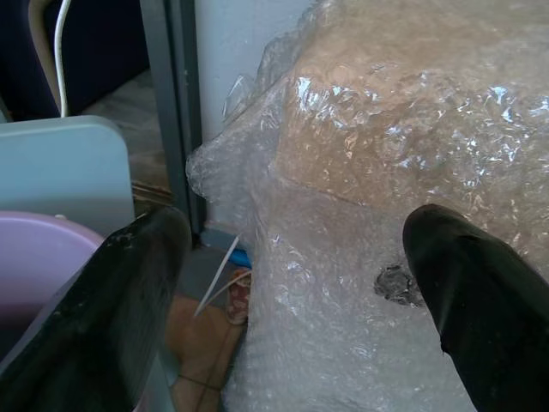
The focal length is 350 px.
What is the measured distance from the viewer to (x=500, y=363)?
0.065 metres

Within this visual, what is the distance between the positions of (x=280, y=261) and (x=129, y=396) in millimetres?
95

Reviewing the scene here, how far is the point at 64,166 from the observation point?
0.382 meters

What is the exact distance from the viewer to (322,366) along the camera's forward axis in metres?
0.175

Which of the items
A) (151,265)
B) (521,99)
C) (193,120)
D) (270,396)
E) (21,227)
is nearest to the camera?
(151,265)

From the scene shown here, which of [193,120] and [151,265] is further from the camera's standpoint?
[193,120]

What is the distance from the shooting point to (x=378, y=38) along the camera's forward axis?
0.118 m

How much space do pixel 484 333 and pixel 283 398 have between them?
0.601ft

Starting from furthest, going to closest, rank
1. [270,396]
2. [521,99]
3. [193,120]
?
[193,120]
[270,396]
[521,99]

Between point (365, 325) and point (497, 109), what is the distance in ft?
0.308

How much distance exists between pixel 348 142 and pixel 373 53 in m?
0.030

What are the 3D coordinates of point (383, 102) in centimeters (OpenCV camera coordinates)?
(3.3, -3.2, 10.8)

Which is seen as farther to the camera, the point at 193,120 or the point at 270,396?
the point at 193,120

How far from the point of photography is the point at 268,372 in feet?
0.695

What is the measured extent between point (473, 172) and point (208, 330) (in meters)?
0.883

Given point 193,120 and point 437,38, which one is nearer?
point 437,38

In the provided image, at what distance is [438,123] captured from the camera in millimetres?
107

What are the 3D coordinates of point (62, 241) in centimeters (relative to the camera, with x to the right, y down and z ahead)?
(-20.9, 3.5, 33.4)

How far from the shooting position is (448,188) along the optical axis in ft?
0.373

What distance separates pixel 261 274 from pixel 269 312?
0.021m

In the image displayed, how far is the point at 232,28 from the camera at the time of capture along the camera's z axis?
65.7cm

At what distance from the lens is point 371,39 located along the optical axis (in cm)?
11.8

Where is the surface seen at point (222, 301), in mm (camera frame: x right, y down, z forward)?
(-148, 256, 927)
